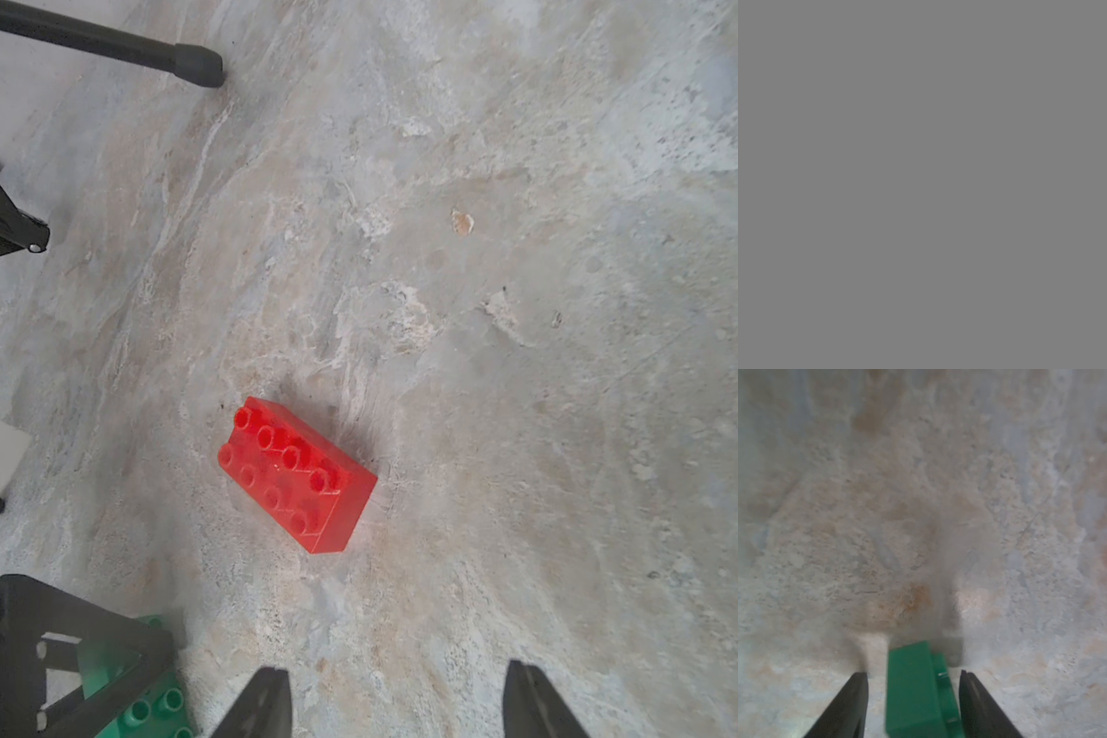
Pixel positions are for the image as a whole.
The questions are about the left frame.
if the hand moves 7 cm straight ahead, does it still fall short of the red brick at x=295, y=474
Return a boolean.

True

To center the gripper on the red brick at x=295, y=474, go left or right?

left

